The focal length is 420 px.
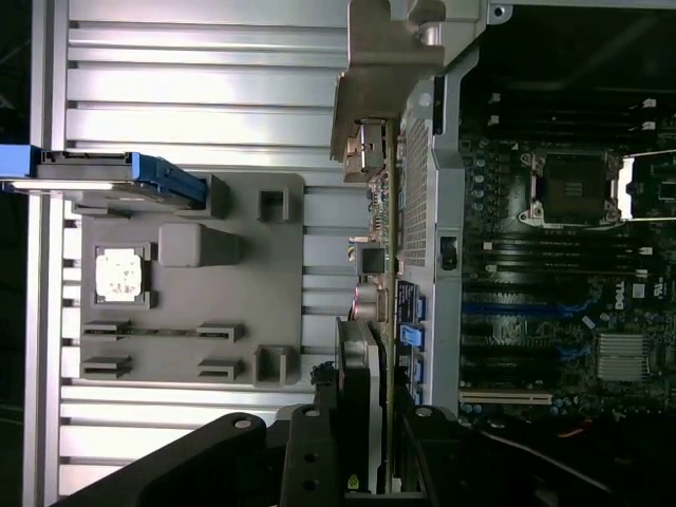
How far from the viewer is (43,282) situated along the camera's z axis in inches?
16.34

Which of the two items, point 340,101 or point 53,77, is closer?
point 340,101

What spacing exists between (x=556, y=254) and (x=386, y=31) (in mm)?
351

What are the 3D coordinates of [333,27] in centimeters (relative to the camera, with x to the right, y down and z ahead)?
(-0.4, -23.0, 41.1)

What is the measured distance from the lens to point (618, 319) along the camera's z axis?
394 millimetres

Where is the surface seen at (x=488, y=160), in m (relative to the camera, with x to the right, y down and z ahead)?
(0.143, -0.093, 0.392)

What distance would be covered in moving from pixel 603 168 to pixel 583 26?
161 mm

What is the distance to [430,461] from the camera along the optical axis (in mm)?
86

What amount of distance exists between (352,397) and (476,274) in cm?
29.8

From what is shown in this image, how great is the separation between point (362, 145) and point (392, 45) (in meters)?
0.040

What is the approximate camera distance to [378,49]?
0.105 m

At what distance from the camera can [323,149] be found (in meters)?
0.414

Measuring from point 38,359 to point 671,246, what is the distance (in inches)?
24.85

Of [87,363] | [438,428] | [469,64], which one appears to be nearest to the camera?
[438,428]

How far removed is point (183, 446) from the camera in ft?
0.295

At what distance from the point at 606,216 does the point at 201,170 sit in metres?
0.395

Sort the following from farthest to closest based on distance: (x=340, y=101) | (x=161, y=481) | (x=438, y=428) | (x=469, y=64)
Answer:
1. (x=469, y=64)
2. (x=340, y=101)
3. (x=438, y=428)
4. (x=161, y=481)

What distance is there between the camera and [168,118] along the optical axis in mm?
415

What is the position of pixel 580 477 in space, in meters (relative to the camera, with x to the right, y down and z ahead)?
(0.048, 0.043, 0.080)

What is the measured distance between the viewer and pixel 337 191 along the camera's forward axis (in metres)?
0.414

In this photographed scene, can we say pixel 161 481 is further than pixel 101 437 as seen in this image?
No

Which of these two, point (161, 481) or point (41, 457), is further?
point (41, 457)

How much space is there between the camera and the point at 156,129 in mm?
415
